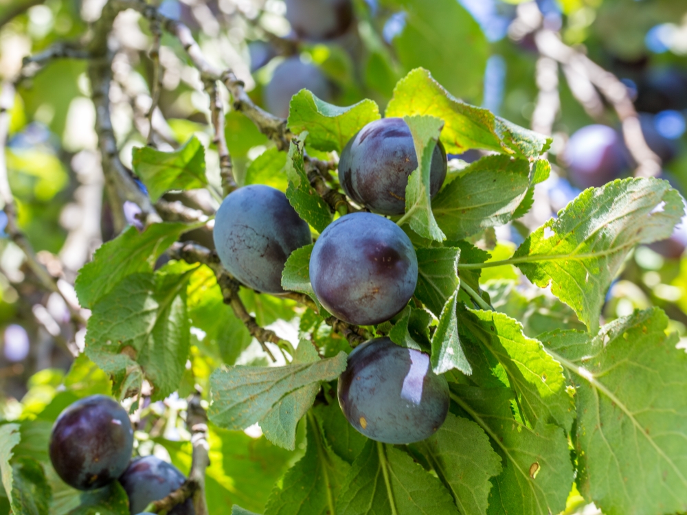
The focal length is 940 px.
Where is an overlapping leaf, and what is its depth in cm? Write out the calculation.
Pixel: (462, 119)
Edge pixels: (395, 88), (541, 153)
Size in pixels = √((541 − 395)² + (153 − 88)²) = 160 px
Real size ≈ 5.8 cm
Depth = focal length × real size / size in pixels = 940 × 5.8 / 160 = 34.1 cm
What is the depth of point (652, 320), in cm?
29.8
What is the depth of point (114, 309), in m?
0.387
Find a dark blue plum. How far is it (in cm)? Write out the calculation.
Pixel: (393, 393)
Edge pixels: (349, 362), (440, 426)
Size in pixels = √((440 − 349)² + (426 − 362)²) = 111 px
Real size ≈ 3.5 cm
Depth = focal length × real size / size in pixels = 940 × 3.5 / 111 = 29.6 cm
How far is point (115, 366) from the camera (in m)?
0.365
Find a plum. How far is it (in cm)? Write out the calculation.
Pixel: (363, 269)
Edge pixels: (352, 213), (376, 323)
Size in pixels = √((376 − 352)² + (323 − 213)²) = 113 px
Real size ≈ 3.5 cm
Depth = focal length × real size / size in pixels = 940 × 3.5 / 113 = 29.1 cm
